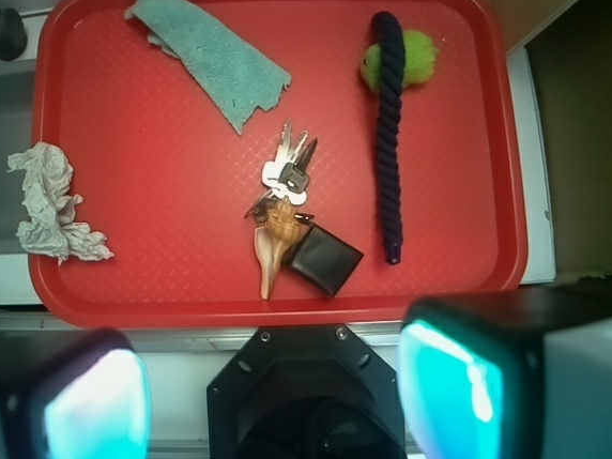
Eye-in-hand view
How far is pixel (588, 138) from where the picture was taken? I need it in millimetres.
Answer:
Its depth is about 288 millimetres.
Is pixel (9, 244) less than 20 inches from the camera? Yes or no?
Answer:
yes
